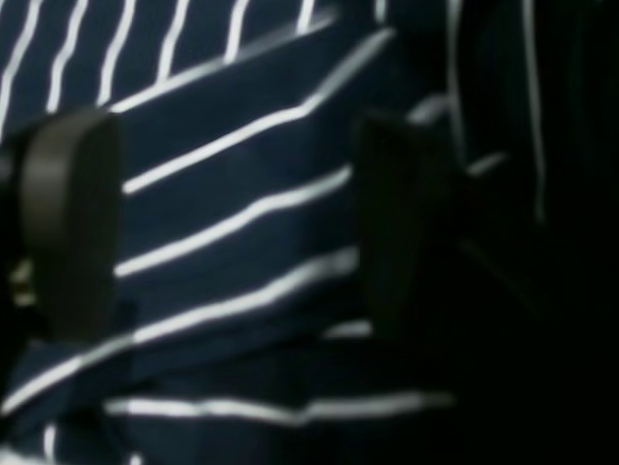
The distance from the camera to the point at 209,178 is 18.1 centimetres.
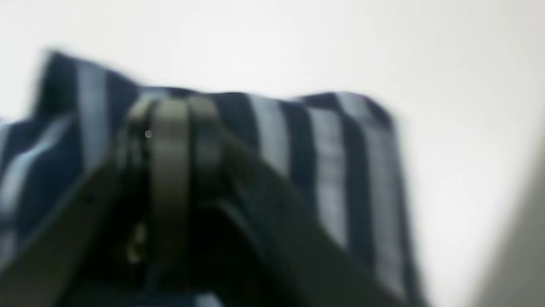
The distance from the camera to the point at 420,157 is 28.1 centimetres.
